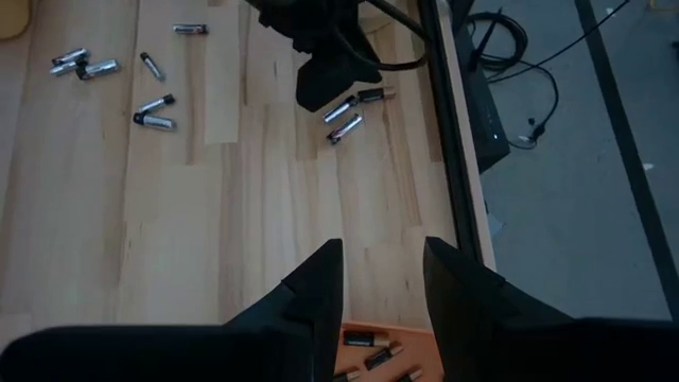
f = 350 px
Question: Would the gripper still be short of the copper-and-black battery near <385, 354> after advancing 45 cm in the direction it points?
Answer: No

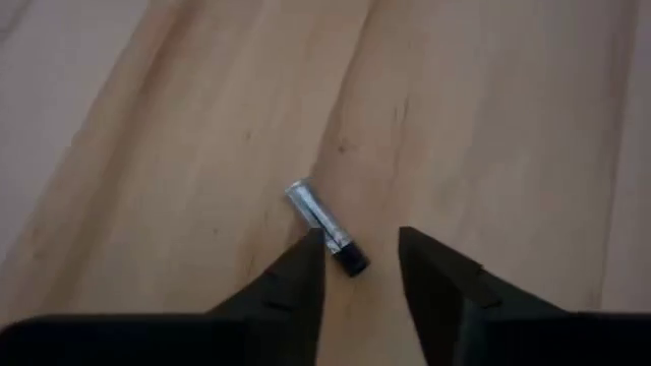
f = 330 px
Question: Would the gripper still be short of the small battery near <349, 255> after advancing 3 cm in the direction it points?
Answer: No

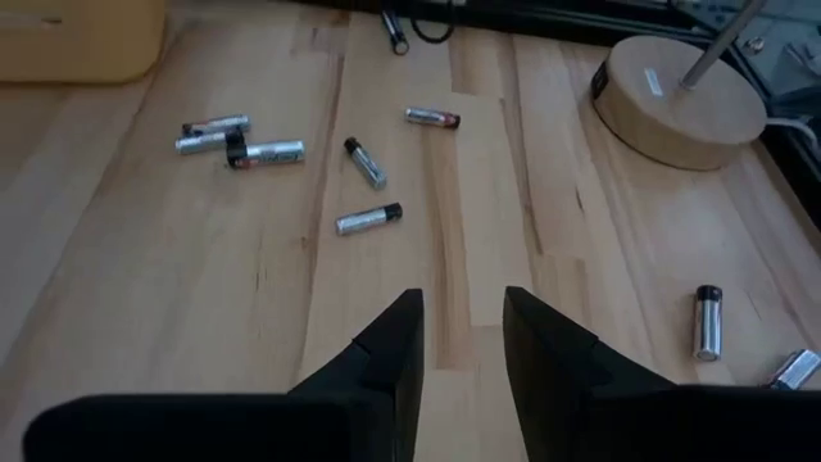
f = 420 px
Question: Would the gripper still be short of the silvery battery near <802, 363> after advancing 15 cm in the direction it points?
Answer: No

